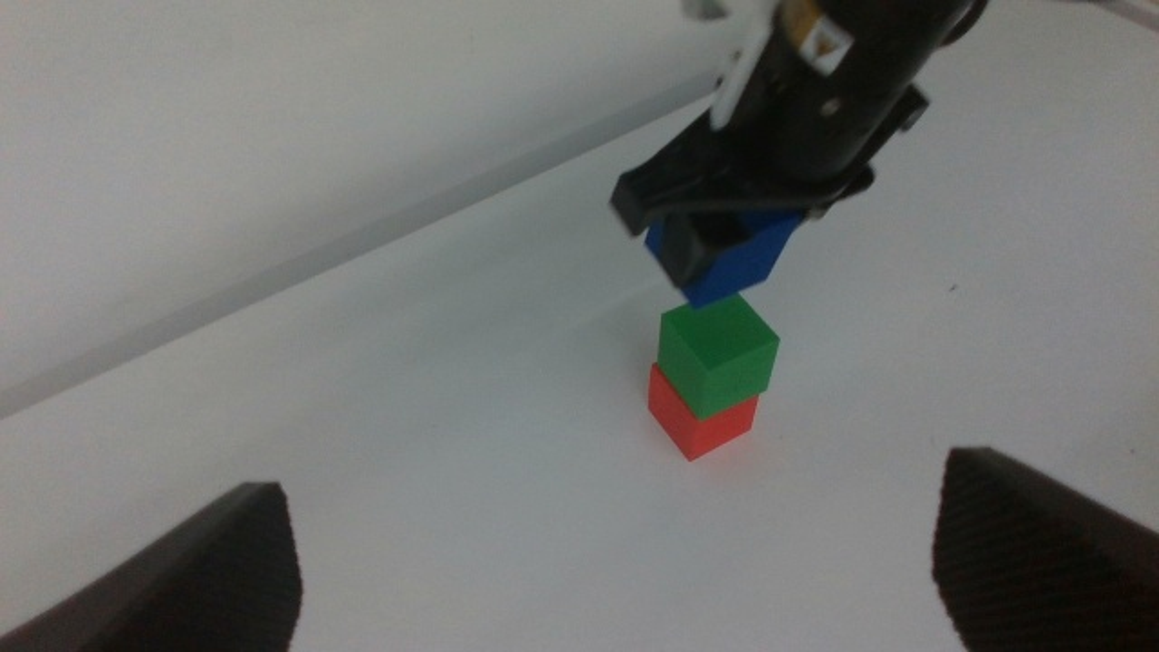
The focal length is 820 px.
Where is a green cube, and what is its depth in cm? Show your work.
Position in the image: (718, 341)
Edges: (666, 376), (767, 325)
Size in the image = sqrt((767 - 666)^2 + (376 - 325)^2) = 113 px
Actual size: about 6.7 cm
Depth = focal length * actual size / size in the image = 820 * 6.7 / 113 = 48.6 cm
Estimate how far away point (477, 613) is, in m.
0.467
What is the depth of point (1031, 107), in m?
0.732
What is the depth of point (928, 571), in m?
0.471
